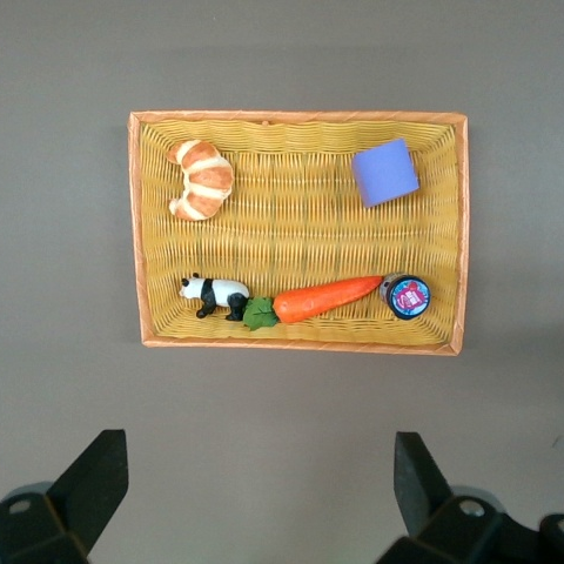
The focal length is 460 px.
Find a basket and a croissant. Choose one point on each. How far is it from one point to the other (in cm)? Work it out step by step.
Basket: at (294, 228), depth ≈ 59.1 cm
Croissant: at (208, 173), depth ≈ 53.8 cm
Offset in the image plane ≈ 11.8 cm
Depth offset = 59.1 - 53.8 = 5.3 cm
Straight-line distance = sqrt(offset in the image plane^2 + depth offset^2) = sqrt(11.8^2 + 5.3^2) = 12.9 cm
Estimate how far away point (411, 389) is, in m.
0.612
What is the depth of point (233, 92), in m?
0.575
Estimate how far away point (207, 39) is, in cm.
57.0
